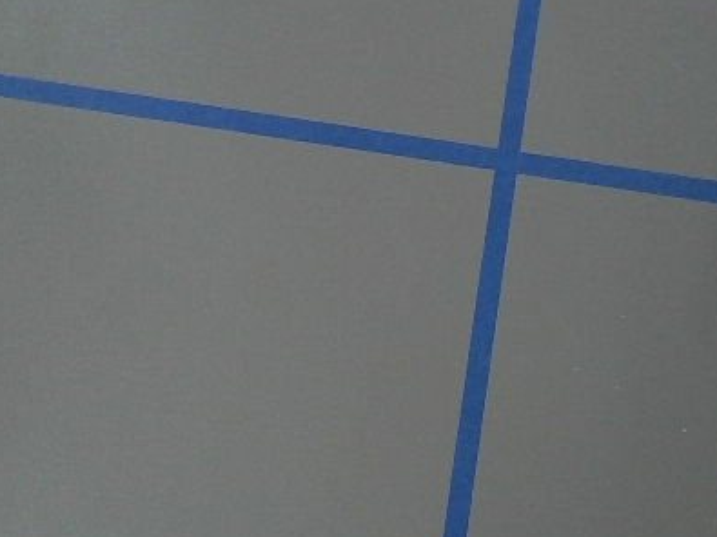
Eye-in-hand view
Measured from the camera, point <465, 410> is 35.4 cm away.
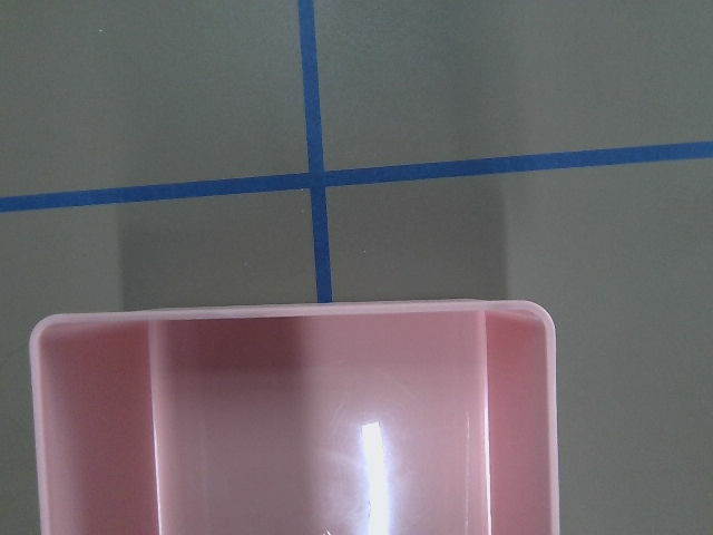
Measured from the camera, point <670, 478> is 33.8 cm away.
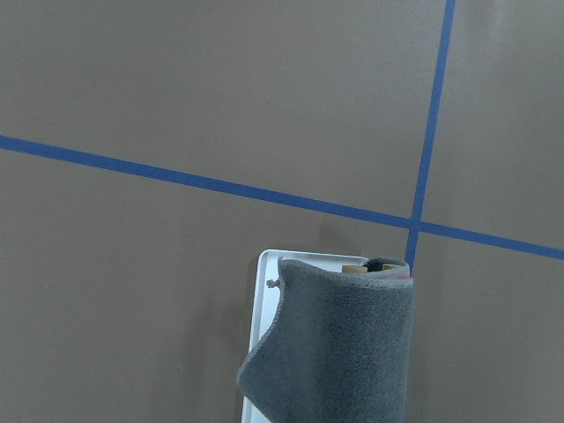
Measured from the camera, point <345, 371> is 24.2 cm away.
